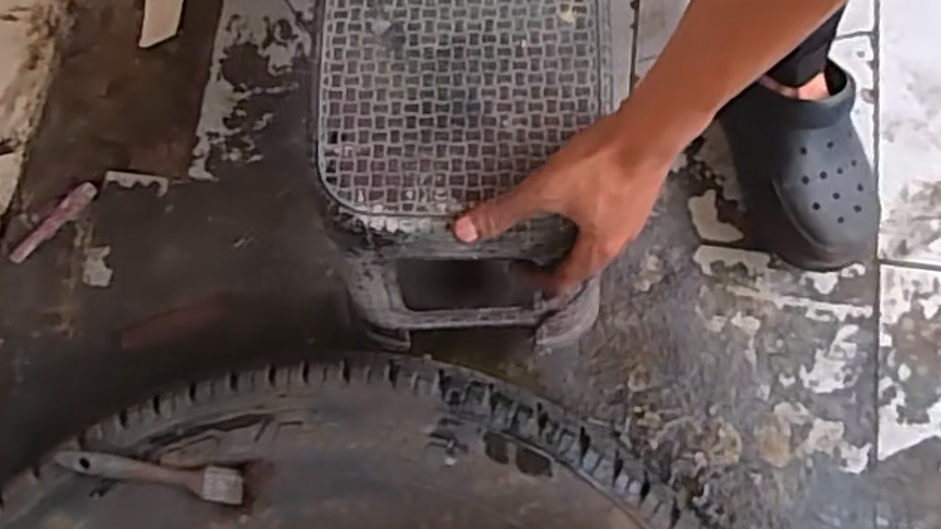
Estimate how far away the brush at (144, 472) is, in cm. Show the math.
Edges: (54, 462), (248, 490)
True span parallel to the image plane ≈ 14.1 cm
Span in the image = sqrt((248 - 54)^2 + (490 - 462)^2) = 196 px
Focal length ≈ 840 px
Depth = focal length * true span / span in the image = 840 * 14.1 / 196 = 60.4 cm
